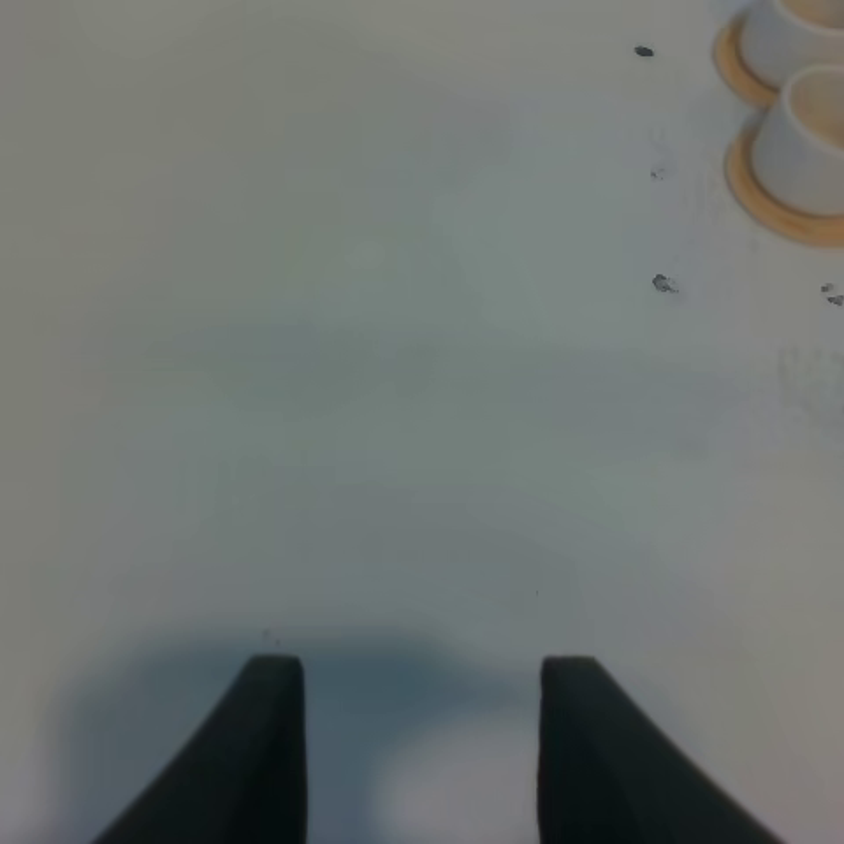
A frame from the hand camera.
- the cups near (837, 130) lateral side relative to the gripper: Right.
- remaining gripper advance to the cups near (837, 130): 36.7 centimetres.
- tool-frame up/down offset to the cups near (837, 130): Up: 1.3 centimetres.
